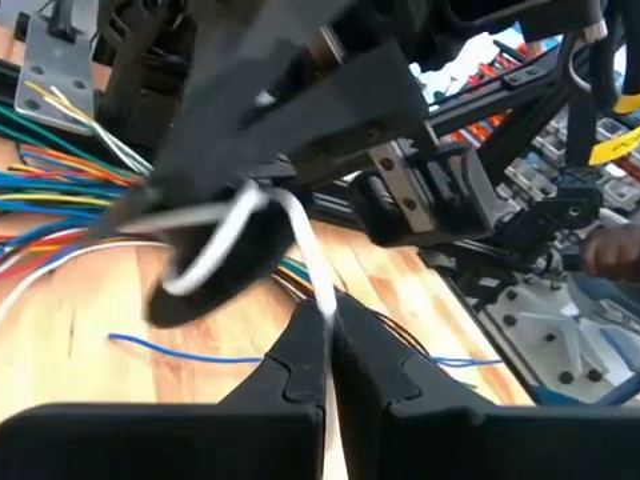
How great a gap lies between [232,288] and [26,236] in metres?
0.159

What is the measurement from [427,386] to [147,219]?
74 mm

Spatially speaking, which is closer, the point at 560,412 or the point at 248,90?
the point at 560,412

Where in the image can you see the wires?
(34,238)

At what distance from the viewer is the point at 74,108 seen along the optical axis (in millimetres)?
282

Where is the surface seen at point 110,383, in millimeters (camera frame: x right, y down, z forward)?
(-98, 67, 193)

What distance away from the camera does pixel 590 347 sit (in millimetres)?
2491

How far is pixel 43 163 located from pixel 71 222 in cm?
5.6

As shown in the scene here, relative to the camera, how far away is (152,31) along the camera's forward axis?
0.262 m

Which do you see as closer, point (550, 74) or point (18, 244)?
point (18, 244)

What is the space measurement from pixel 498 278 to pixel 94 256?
0.572 m

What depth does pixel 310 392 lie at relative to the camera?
61 millimetres

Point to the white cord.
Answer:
(315, 264)

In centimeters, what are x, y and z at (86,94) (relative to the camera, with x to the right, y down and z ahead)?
(-17.9, -11.2, 31.5)

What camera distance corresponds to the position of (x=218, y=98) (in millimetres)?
106

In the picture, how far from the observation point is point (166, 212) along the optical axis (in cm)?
10.4

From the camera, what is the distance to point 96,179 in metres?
0.272

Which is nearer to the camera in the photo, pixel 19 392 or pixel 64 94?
pixel 19 392

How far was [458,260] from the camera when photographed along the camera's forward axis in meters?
0.588
